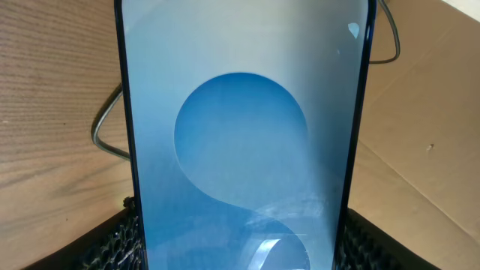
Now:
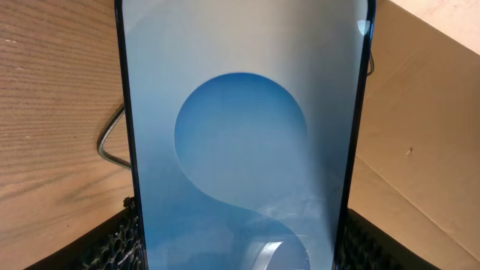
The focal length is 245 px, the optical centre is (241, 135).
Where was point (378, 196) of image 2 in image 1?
[394, 193]
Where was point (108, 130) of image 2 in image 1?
[102, 117]
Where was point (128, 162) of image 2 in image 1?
[128, 154]
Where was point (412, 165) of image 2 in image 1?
[433, 161]
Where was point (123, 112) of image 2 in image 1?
[118, 97]
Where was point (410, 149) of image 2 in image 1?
[431, 145]
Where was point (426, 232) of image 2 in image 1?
[446, 233]
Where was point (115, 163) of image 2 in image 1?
[113, 154]
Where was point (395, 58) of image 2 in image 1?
[417, 46]
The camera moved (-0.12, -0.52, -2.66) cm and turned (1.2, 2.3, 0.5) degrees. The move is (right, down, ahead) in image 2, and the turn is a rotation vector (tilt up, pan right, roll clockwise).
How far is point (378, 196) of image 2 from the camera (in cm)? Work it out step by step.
In image 1: (394, 193)
Lens distortion: small
With the camera's turn undone = (394, 193) rotated by (-1.2, -2.3, -0.5) degrees = (382, 196)
Shift in x = 382 − 378 = 4 px, too small to triangulate
Depth ≈ 78.3 cm
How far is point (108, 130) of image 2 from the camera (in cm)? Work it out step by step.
In image 1: (102, 117)
Lens distortion: small
With the camera's turn undone = (102, 117) rotated by (-1.2, -2.3, -0.5) degrees = (89, 123)
Shift in x = 89 − 108 = -19 px
Pixels from centre = 89 − 241 = -152 px
Depth = (focal length × move right − pixels from centre × move ahead) ÷ shift = (245 × (-0.12) − (-152) × (-2.66)) ÷ (-19) = (-29.4 − 404.32) ÷ (-19) = -433.72 ÷ (-19) = 22.8 cm
